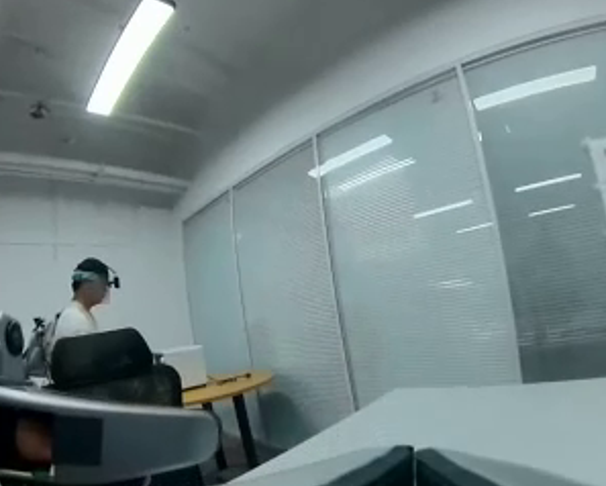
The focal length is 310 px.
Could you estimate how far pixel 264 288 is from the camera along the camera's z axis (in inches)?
102.29

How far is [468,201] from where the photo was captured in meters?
1.457

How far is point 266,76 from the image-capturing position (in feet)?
9.424

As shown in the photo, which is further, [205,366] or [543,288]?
[205,366]

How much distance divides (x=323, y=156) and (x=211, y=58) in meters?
1.737

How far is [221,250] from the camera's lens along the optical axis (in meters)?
3.124

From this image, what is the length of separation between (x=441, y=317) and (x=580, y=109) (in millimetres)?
1313

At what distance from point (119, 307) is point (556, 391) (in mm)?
3673

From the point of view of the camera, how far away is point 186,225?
374.6 cm

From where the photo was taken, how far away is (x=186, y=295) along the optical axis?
3673 millimetres

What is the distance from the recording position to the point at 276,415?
8.085 feet

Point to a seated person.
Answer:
[86, 305]

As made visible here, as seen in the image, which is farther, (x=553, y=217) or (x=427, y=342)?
(x=427, y=342)

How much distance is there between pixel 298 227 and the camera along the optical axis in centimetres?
233.8

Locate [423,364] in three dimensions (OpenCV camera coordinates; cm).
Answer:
(64.9, 68.0, 154.6)

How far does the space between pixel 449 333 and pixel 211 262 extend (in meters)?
2.497

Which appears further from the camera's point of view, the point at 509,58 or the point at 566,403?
the point at 509,58

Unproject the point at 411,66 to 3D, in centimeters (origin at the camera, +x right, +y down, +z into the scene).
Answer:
(61.2, -115.0, 180.6)
